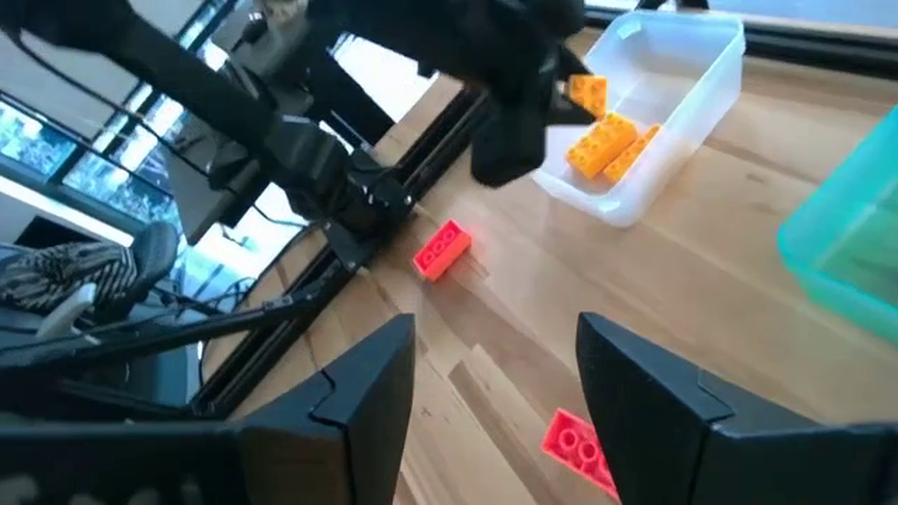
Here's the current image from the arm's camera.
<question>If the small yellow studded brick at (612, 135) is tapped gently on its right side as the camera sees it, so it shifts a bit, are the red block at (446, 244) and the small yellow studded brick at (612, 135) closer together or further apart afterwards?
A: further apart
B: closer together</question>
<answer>B</answer>
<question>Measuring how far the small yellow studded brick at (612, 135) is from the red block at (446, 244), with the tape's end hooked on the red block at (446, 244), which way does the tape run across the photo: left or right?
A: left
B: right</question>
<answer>B</answer>
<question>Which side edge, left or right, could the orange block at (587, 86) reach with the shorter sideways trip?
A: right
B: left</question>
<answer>A</answer>
